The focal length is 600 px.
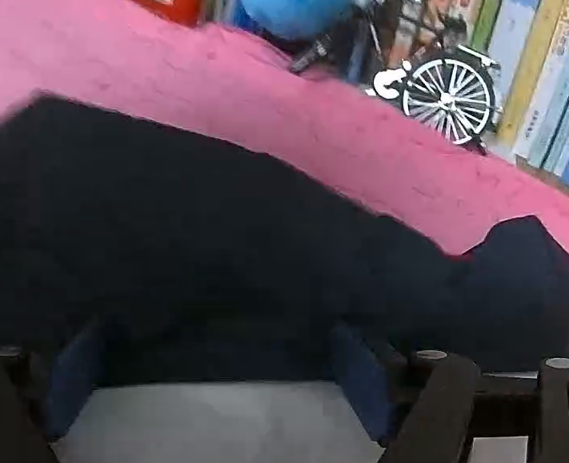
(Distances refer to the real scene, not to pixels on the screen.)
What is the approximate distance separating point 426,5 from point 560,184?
0.160 m

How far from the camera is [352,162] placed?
1.147 feet

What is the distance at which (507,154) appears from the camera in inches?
16.25

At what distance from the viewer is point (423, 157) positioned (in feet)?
1.215

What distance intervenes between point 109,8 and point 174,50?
99 mm

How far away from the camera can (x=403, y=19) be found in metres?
0.413

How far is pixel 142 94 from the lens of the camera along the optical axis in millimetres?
363

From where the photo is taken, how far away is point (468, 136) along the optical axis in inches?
15.30

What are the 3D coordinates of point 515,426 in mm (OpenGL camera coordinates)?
(39, -33, -92)

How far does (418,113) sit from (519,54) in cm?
9.0

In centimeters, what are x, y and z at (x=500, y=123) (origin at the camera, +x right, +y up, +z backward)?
(16.1, 7.6, -41.8)

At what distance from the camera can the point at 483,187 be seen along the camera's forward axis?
1.175 ft

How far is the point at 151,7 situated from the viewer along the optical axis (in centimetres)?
48.9

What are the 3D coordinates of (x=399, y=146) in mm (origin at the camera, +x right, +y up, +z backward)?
(74, 53, -376)

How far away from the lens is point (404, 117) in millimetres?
400
